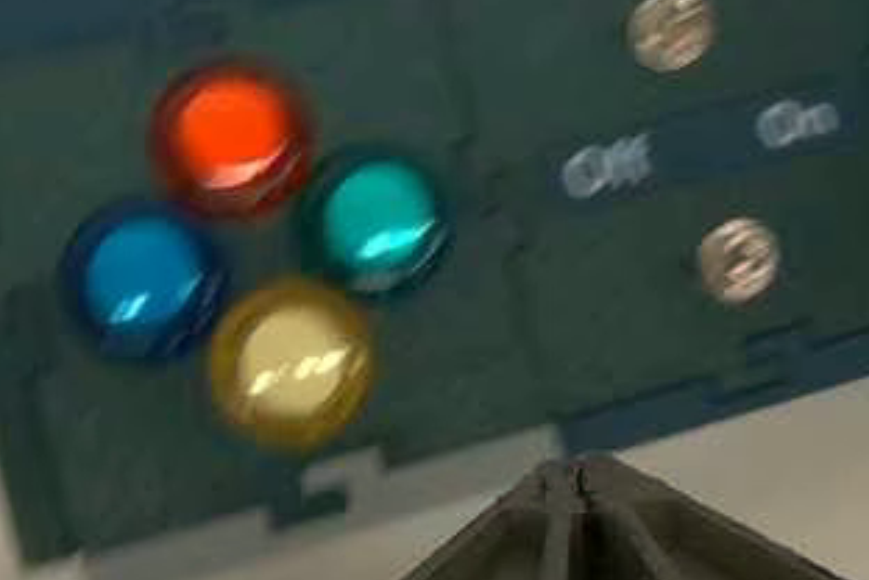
Query: Find the true width of the yellow button at 291,338. No need to be exact.
Result: 32mm
Query: Planning a pinch grasp on the red button at 226,138: how wide is it? No need to be exact.
Result: 30mm
Query: I'm curious how wide the blue button at 143,263 is. No need to be exact.
Result: 28mm
Query: Calculate the distance from the yellow button at 291,338 to the red button at 226,138. No need to be exact.
Result: 41mm
Query: I'd like the distance from the camera to the yellow button at 291,338. No need to be exact.
Result: 238mm
